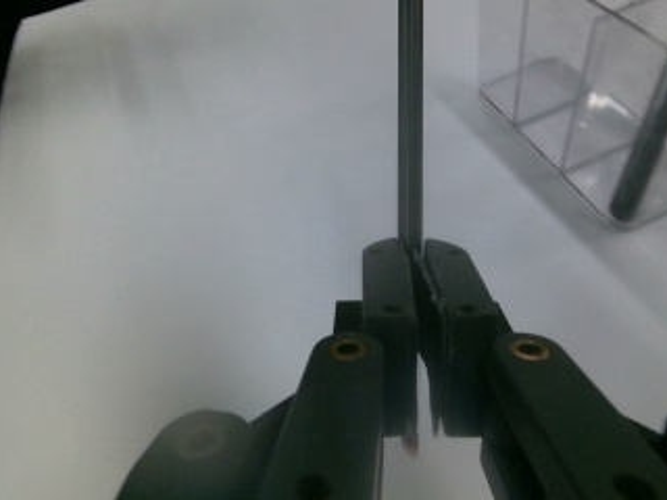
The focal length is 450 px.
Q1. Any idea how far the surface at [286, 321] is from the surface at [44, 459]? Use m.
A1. Just about 0.113 metres.

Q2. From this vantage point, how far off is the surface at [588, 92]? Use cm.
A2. The depth is 16.9 centimetres.

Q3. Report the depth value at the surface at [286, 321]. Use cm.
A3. About 20.6 centimetres from the camera.

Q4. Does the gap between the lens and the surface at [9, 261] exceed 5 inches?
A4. yes

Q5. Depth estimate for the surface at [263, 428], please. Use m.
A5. Approximately 0.063 metres.

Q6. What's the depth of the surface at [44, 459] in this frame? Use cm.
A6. 19.6 centimetres or so.

